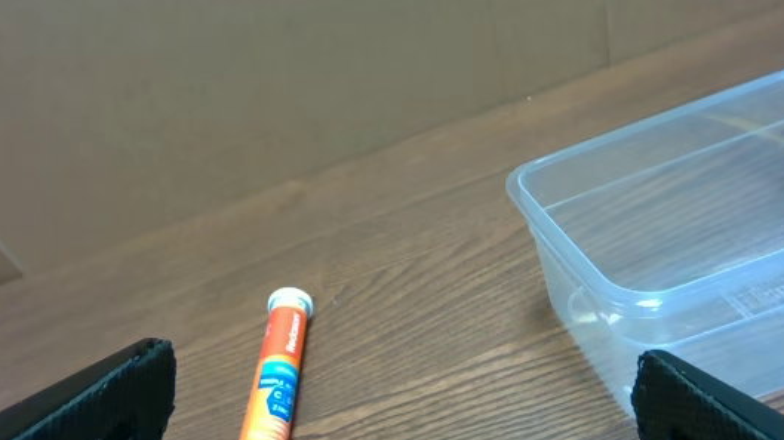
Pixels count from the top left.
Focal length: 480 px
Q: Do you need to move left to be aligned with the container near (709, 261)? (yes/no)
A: no
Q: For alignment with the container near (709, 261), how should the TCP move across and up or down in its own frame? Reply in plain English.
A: It's 19.9 centimetres to the right and 10.2 centimetres down.
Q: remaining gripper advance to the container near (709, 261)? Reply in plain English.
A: The container near (709, 261) is 19.1 centimetres ahead.
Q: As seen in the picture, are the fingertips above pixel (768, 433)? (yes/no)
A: Yes.
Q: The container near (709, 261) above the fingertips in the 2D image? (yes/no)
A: Yes.
